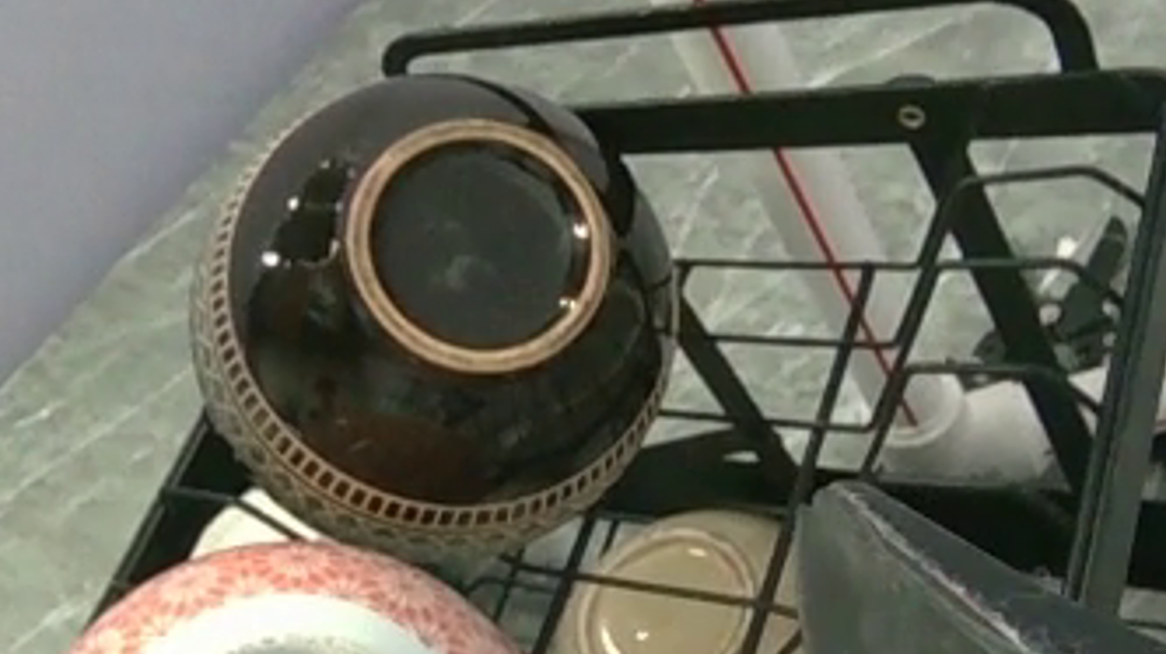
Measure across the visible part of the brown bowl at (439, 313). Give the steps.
Actual span ≈ 9.6 cm
Opposite edges: (228, 240), (659, 398)
Apparent span = √((659 − 228)² + (398 − 240)²) = 459 px
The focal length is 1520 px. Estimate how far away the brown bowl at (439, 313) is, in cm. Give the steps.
Distance = focal length × actual span / apparent span = 1520 × 9.6 / 459 = 31.8 cm
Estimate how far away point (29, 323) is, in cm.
91.0
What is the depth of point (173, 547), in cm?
36.4
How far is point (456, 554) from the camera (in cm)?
32.1
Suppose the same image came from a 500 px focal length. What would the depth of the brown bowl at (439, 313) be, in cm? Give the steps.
Distance = focal length × actual span / apparent span = 500 × 9.6 / 459 = 10.5 cm
